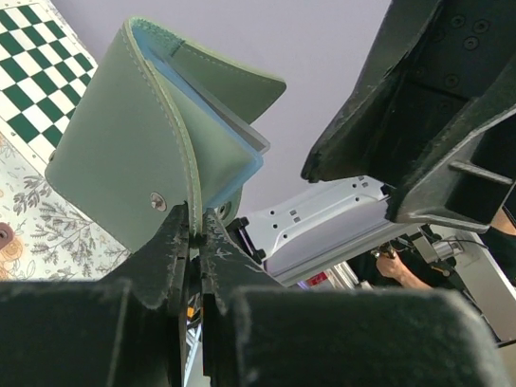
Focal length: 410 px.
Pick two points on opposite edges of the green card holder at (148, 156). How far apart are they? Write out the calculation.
Real size ≈ 8.1 cm
Opposite edges: (113, 235), (206, 49)
Size in pixels = √((206 - 113)² + (235 - 49)²) = 208 px
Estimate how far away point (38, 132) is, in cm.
55.1
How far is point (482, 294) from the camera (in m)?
0.96
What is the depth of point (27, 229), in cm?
45.2
